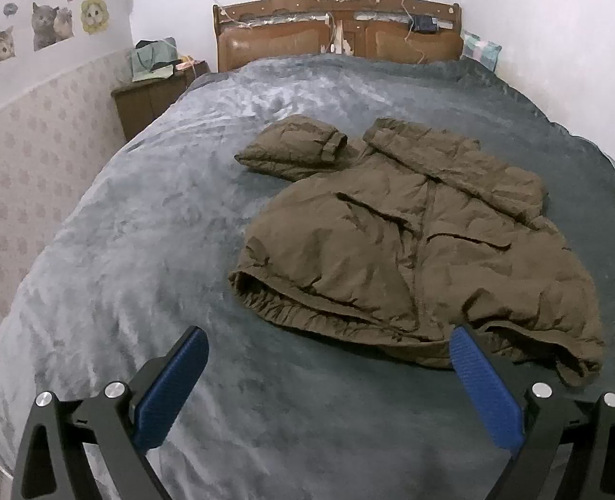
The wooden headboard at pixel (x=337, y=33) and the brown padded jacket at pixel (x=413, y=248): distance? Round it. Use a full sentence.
As the crow flies, the wooden headboard at pixel (x=337, y=33) to the brown padded jacket at pixel (x=413, y=248) is 185 centimetres.
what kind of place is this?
it's a bedroom.
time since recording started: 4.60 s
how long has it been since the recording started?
4.60 seconds
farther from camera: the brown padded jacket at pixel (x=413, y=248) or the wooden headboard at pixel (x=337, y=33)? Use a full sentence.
Of the brown padded jacket at pixel (x=413, y=248) and the wooden headboard at pixel (x=337, y=33), the one farther from the camera is the wooden headboard.
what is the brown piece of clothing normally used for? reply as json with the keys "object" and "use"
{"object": "jacket", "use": "worn on the upper body to keep warm"}
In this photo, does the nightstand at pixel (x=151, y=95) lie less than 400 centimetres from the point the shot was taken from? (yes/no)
Yes
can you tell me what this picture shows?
a brown padded jacket is spread out in front of a two-fingered gripper, with a headboard and a small cabinet further back.
